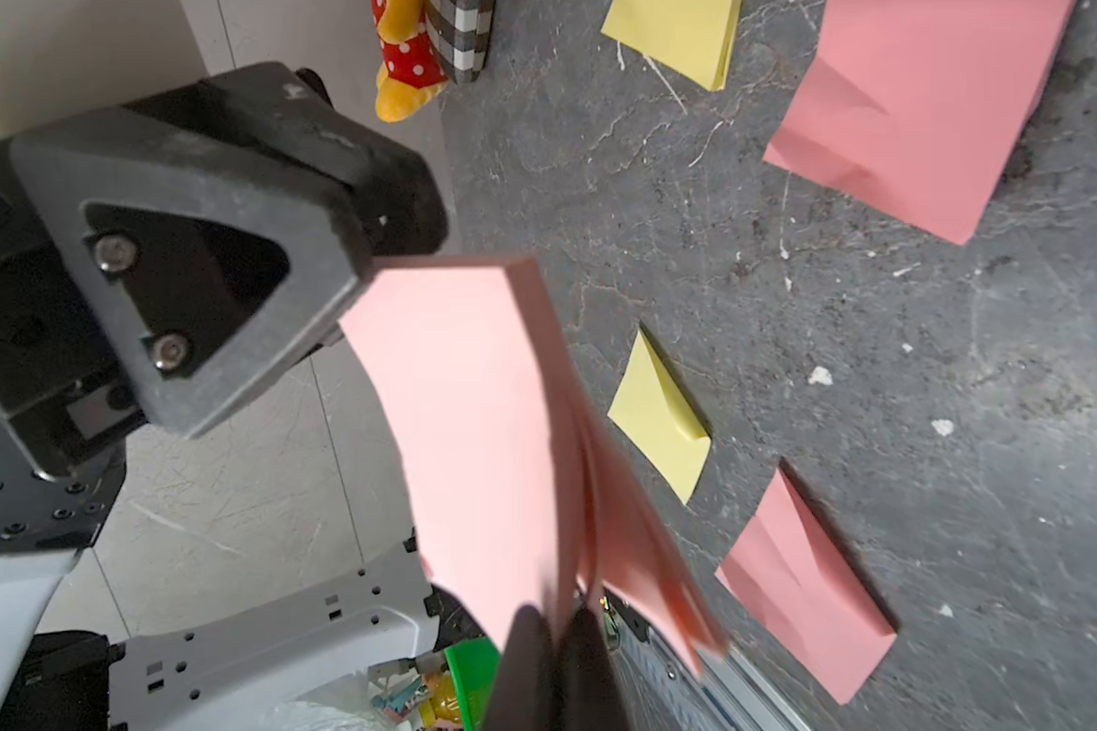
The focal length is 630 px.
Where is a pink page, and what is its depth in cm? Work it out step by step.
Position in the image: (947, 4)
Opposite edges: (825, 9), (1041, 92)
Span in the image = sqrt((1041 - 825)**2 + (92 - 9)**2) = 231 px
True span ~ 7.4 cm
Distance from the camera = focal length * true span / span in the image = 630 * 7.4 / 231 = 20.2 cm
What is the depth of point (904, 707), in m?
0.27
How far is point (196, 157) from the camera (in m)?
0.11
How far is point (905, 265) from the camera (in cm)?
22.1
